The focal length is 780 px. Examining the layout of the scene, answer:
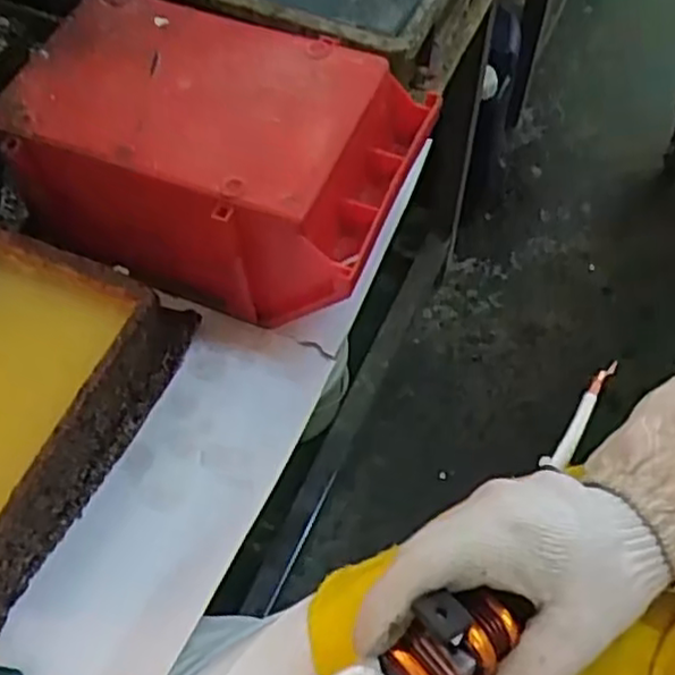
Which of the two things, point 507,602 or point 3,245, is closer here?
point 507,602

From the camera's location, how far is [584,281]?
1457mm

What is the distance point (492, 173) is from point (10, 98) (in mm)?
1247

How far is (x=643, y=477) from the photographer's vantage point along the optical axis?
34.7 centimetres

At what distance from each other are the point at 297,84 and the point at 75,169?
140 millimetres

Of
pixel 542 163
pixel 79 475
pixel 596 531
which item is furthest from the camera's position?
pixel 542 163

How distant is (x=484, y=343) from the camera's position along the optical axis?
140.1 centimetres

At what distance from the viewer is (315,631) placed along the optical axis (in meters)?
0.392

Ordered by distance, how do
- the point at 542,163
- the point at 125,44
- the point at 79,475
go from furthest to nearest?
the point at 542,163, the point at 125,44, the point at 79,475

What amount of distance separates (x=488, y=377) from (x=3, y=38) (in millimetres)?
980

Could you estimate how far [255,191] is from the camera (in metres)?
0.429

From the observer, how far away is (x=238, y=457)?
1.553 ft

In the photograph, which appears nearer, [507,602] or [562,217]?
[507,602]

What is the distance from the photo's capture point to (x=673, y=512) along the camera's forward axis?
0.334 metres

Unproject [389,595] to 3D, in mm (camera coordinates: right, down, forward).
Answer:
(21, 104, 311)

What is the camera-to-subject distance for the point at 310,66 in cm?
47.6

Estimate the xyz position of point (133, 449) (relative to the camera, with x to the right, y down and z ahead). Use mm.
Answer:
(-126, 69, 480)

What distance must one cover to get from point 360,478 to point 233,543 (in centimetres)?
84.0

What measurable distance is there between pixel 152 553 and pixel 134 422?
82 mm

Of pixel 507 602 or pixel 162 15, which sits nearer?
pixel 507 602

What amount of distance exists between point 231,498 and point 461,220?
112.7 centimetres

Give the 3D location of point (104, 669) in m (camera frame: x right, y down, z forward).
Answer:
(-0.123, 0.176, 0.408)

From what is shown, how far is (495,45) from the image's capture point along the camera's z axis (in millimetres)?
1254
